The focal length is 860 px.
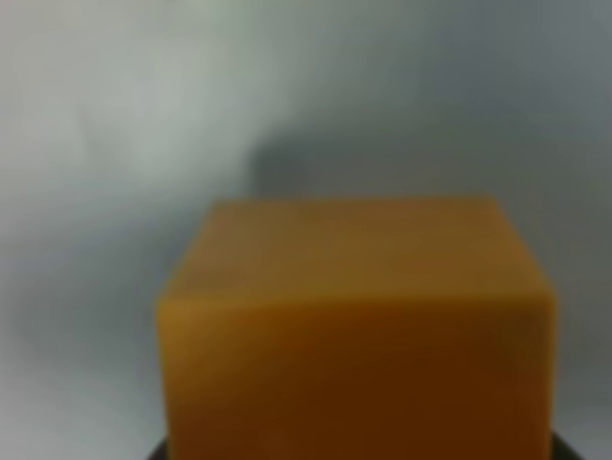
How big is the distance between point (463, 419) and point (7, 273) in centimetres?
8.6

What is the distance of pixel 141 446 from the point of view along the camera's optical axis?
0.15m

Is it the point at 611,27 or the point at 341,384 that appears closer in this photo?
the point at 341,384

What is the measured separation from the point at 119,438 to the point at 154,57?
2.53 inches

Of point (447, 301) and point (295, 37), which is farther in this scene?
point (295, 37)

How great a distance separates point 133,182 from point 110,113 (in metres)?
0.01

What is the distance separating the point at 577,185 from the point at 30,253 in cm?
8.8

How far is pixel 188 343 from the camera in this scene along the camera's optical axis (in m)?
0.09

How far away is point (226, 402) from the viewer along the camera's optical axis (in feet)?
0.28

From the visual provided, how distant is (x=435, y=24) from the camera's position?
13.1 cm

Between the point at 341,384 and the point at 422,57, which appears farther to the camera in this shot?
the point at 422,57

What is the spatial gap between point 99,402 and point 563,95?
9.0 centimetres

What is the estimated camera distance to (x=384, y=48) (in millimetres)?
131

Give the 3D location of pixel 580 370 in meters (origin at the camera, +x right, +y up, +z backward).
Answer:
(0.045, -0.023, -0.142)

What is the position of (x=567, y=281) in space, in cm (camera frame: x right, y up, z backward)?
(4.2, -0.8, -13.9)

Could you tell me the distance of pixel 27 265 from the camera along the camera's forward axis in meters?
0.14

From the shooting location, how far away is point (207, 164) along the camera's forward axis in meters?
0.14

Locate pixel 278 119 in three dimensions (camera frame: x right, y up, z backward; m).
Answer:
(-0.004, 0.017, -0.134)

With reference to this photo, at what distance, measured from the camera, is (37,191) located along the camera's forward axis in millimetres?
139

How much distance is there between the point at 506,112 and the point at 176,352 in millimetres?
71

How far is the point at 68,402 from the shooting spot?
146 mm
